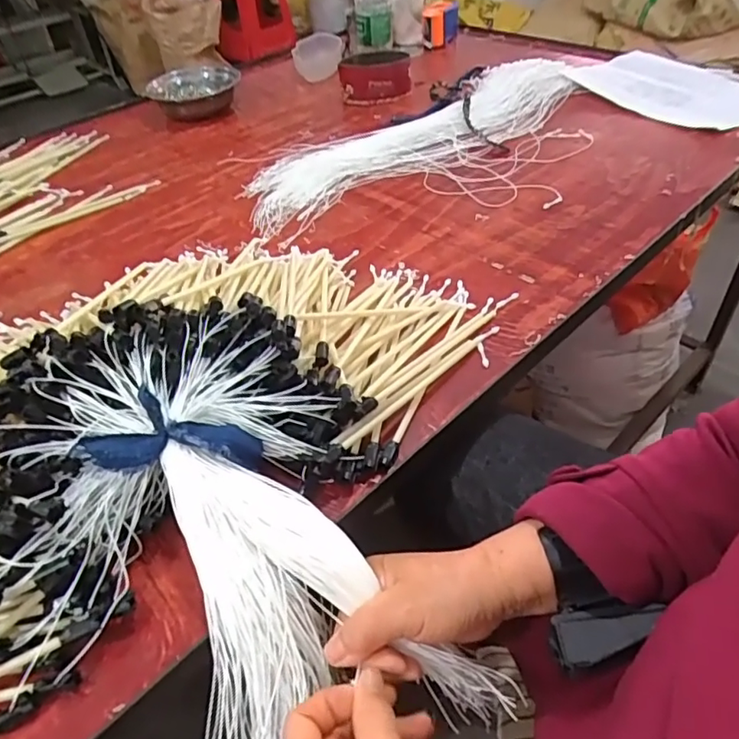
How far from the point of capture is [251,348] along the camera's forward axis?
0.405 metres

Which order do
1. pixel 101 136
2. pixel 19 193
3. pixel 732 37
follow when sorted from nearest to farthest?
pixel 19 193 < pixel 101 136 < pixel 732 37

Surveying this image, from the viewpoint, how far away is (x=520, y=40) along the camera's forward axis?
1.084 metres

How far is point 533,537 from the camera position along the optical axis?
35.4 centimetres

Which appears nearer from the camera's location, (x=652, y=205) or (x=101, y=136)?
(x=652, y=205)

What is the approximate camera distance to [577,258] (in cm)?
59.2

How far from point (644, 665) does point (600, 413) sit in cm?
87.4

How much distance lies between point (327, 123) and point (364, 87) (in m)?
0.091

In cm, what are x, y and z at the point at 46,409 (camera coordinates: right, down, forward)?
(-21.9, 2.7, 37.9)

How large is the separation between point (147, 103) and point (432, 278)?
69.1 cm

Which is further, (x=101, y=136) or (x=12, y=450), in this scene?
(x=101, y=136)

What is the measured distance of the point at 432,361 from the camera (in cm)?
48.1

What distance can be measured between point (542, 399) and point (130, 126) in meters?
0.906

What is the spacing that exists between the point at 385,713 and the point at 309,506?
124 mm

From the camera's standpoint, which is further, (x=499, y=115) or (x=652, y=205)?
(x=499, y=115)

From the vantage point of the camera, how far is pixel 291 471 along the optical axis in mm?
414

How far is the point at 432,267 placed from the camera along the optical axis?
1.948 feet

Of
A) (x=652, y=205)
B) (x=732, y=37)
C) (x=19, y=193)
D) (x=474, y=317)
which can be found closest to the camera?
(x=474, y=317)

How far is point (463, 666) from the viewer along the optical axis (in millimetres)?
355

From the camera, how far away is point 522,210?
2.181 feet

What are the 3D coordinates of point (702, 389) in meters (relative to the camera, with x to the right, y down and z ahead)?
(0.751, 0.046, 1.258)

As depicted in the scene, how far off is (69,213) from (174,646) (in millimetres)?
613

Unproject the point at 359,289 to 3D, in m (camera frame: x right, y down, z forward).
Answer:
(-0.011, -0.083, 0.581)
